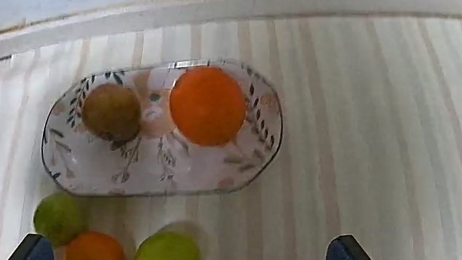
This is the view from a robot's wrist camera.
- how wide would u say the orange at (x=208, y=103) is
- about 0.078 m
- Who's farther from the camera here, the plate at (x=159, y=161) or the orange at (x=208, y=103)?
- the plate
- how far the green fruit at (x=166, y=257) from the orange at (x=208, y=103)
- about 0.147 m
